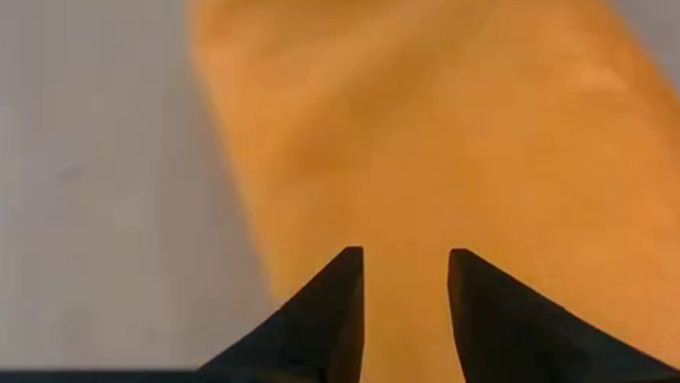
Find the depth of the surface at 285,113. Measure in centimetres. Close to 19.0 centimetres.
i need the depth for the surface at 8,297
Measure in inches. I'd estimate 6.9 inches.
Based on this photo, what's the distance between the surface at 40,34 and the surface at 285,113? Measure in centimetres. It's about 11.6 centimetres.
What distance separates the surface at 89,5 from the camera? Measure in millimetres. Looks like 216 millimetres.
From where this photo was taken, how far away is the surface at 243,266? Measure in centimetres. 17.3 centimetres, roughly.
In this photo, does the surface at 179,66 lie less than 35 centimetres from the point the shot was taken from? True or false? true
